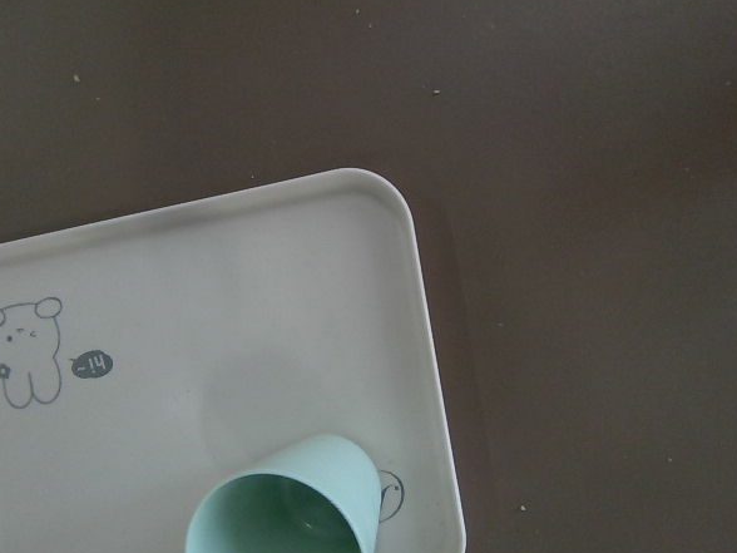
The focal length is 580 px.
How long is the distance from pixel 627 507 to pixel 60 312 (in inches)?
12.87

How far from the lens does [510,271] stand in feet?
0.951

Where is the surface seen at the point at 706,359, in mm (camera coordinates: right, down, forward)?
(157, 39, 272)

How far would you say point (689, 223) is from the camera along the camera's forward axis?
0.892 ft

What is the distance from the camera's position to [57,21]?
1.120 ft

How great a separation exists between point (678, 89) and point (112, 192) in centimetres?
30.5

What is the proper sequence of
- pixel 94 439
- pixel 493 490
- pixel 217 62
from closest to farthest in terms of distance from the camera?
pixel 493 490, pixel 217 62, pixel 94 439

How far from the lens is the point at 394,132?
0.300 meters

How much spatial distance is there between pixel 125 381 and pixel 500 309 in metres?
0.217

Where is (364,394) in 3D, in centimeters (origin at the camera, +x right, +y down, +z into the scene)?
(-0.2, 6.2, 30.6)

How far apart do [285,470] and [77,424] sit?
0.177 meters

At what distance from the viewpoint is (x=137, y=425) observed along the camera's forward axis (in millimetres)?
335

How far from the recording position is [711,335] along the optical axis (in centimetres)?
27.1

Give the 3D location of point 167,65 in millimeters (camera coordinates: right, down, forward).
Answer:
(-115, -120, 327)

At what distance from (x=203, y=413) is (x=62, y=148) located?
0.179 meters

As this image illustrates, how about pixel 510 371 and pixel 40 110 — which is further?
pixel 40 110

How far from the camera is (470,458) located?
0.973 ft

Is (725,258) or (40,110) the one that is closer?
(725,258)

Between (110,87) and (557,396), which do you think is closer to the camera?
(557,396)

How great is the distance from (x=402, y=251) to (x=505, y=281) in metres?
0.054

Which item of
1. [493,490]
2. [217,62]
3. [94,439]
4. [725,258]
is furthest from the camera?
[94,439]

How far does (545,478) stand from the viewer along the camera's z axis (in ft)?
0.948

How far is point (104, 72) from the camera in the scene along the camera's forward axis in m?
0.336
